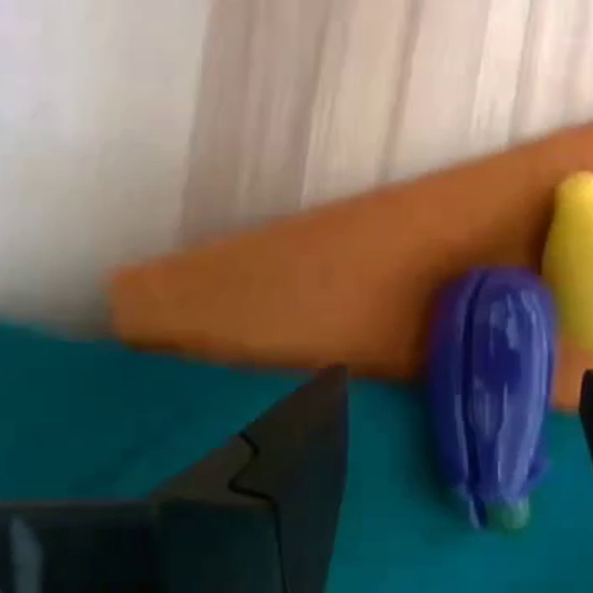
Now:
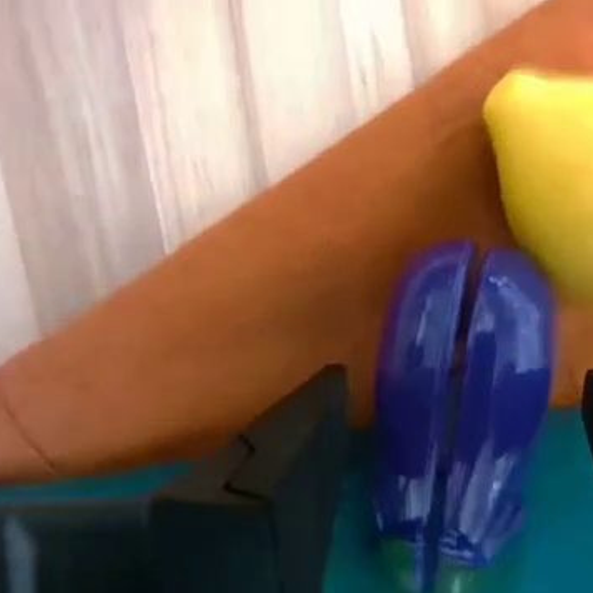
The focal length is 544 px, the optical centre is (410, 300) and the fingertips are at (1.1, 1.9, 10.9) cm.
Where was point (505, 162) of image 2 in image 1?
[558, 231]
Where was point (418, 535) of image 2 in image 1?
[462, 485]
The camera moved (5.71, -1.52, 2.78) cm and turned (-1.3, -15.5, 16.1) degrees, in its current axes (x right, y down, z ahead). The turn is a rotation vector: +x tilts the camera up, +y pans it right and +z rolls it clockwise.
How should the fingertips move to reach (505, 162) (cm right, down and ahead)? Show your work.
Same point in image 1: (558, 231)
Lens distortion: small
With the camera's turn undone = (558, 231) rotated by (1.3, 15.5, -16.1) degrees = (701, 145)
Shift in x = 701 - 505 = 196 px
Pixels from centre = 701 - 410 = 291 px
Depth = (focal length * move right - pixels from centre * move ahead) / shift = (544 * 5.71 - 291 * 2.78) / 196 = (3106.24 - 808.98) / 196 = 2297.26 / 196 = 11.7 cm
Right of the camera = (x - centre x) * depth / focal length = (505 - 410) * 11.7 / 544 = 2.0 cm
Down from the camera = (y - centre y) * depth / focal length = (162 - 300) * 11.7 / 544 = -3.0 cm
From the fingertips = (right, down, depth) - fingertips = (2.0, -3.0, 11.7) - (1.1, 1.9, 10.9) = (0.9, -4.9, 0.8) cm
If I closed now, would that point be between the fingertips? no
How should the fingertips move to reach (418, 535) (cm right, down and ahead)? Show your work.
Same point in image 1: (462, 485)
Lens distortion: small
With the camera's turn undone = (462, 485) rotated by (1.3, 15.5, -16.1) degrees = (668, 441)
Shift in x = 668 - 418 = 250 px
Pixels from centre = 668 - 410 = 258 px
Depth = (focal length * move right - pixels from centre * move ahead) / shift = (544 * 5.71 - 258 * 2.78) / 250 = (3106.24 - 717.24) / 250 = 2389 / 250 = 9.6 cm
Right of the camera = (x - centre x) * depth / focal length = (418 - 410) * 9.6 / 544 = 0.1 cm
Down from the camera = (y - centre y) * depth / focal length = (535 - 300) * 9.6 / 544 = 4.1 cm
From the fingertips = (right, down, depth) - fingertips = (0.1, 4.1, 9.6) - (1.1, 1.9, 10.9) = (-1.0, 2.2, -1.3) cm
If I closed now, would that point be between the fingertips? maybe
